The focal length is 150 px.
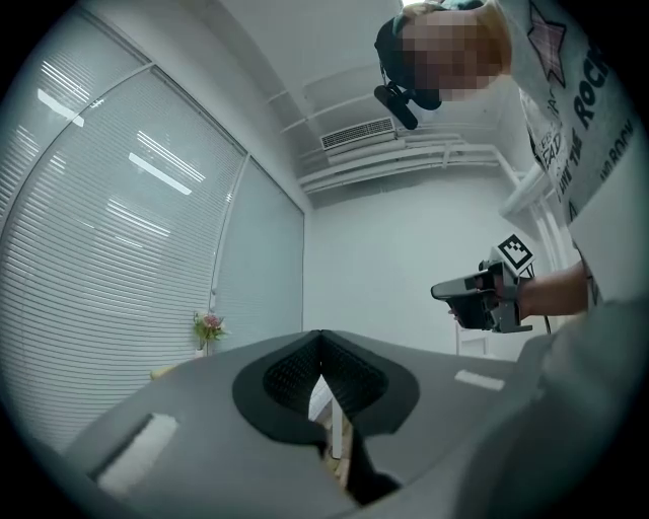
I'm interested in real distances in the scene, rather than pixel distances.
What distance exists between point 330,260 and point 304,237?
1.466ft

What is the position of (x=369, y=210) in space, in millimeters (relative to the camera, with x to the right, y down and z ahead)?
(656, -687, 2101)

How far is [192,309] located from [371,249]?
1822 millimetres

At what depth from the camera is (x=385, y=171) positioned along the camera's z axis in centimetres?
186.0

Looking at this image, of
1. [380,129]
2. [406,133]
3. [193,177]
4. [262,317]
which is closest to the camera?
[193,177]

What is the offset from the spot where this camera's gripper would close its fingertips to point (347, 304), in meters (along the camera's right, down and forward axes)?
(0.261, 0.488, 1.603)

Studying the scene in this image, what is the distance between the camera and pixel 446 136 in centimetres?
138.8

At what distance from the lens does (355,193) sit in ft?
7.595

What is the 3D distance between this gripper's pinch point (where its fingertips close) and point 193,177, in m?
1.108

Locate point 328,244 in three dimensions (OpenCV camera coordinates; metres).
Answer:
(0.055, -0.181, 2.093)

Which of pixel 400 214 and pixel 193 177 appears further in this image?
pixel 400 214

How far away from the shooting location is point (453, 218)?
5.350 ft

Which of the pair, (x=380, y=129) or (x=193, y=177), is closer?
(x=193, y=177)

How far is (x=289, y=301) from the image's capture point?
1.488m

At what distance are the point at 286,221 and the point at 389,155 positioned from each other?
153.3cm

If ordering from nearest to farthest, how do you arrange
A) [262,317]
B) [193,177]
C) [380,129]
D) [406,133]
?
[193,177] → [262,317] → [380,129] → [406,133]

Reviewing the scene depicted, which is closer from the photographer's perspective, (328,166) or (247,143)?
(247,143)

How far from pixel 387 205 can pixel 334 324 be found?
1761mm

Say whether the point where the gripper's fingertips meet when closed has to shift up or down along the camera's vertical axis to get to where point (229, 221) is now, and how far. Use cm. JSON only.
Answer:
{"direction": "up", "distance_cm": 30.3}

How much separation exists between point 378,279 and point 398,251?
0.417 m

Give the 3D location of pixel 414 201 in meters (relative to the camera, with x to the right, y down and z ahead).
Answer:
(1.278, -0.806, 1.914)

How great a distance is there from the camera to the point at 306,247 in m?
2.024

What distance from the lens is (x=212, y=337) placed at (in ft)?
1.952

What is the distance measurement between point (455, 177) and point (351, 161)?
1.722 metres

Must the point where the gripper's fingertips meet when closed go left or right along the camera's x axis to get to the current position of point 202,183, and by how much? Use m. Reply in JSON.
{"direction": "left", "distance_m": 0.764}

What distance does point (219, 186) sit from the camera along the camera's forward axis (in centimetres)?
87.5

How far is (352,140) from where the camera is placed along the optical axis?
1.538 m
